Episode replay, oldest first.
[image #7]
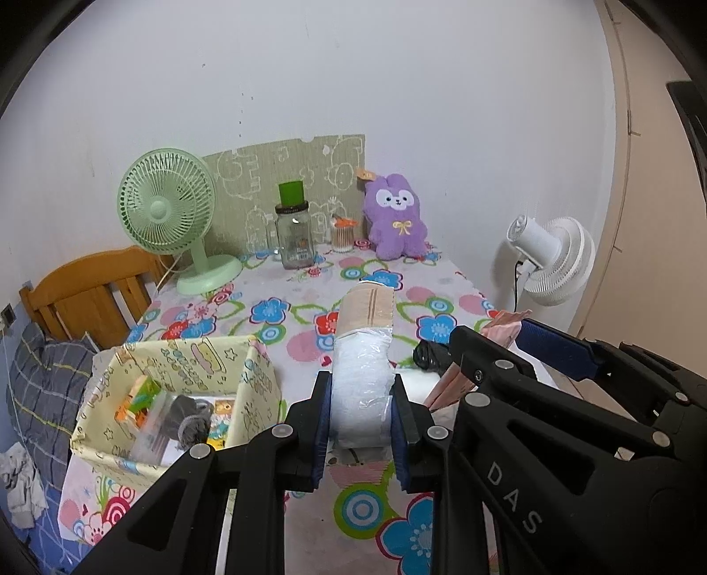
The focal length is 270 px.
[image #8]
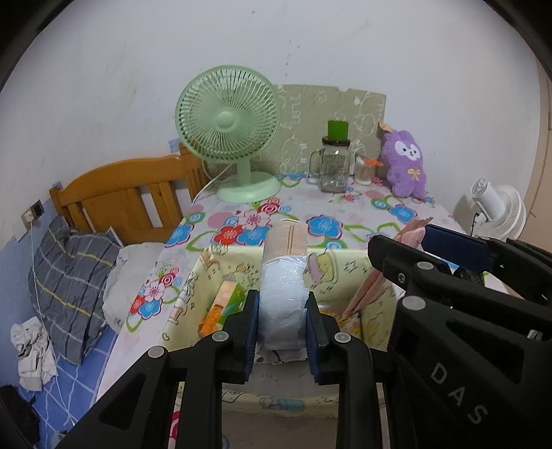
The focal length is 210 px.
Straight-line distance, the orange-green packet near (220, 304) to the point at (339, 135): 45.2cm.
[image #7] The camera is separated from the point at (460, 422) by 6.5cm.
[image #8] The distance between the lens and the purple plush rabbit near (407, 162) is 48.5cm.
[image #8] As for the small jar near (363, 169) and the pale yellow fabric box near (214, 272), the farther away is the small jar.
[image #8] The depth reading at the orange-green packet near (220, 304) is 20.8cm.
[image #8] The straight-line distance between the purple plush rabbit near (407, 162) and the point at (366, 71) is 29.6cm.
